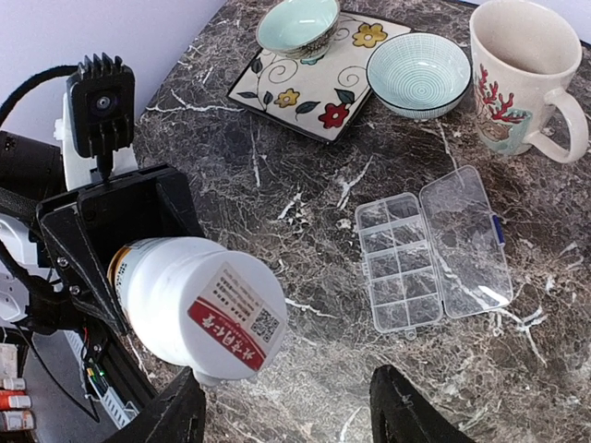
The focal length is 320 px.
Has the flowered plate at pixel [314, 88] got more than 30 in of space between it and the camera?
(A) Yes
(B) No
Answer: B
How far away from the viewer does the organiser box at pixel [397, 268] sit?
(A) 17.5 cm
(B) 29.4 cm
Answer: B
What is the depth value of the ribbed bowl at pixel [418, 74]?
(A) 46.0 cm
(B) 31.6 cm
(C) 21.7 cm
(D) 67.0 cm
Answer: B
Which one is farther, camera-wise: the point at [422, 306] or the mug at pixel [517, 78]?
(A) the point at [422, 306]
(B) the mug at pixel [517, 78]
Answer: A
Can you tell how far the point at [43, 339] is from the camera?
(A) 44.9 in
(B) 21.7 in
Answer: B
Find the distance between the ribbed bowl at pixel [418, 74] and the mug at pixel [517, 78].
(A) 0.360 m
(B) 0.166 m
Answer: B
